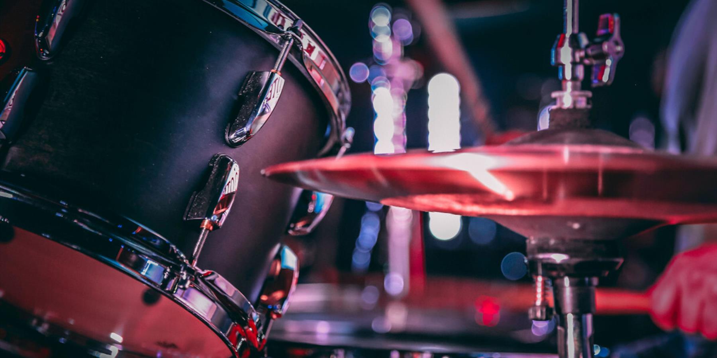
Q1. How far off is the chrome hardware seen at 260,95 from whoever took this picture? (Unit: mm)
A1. 552 millimetres.

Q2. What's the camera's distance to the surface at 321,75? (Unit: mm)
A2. 579 millimetres.

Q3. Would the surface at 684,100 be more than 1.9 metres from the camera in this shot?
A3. No.

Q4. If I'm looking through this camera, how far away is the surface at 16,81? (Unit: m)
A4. 0.536 metres.

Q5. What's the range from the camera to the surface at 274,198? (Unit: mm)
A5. 576 millimetres.

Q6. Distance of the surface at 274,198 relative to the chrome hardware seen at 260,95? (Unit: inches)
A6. 3.1 inches.

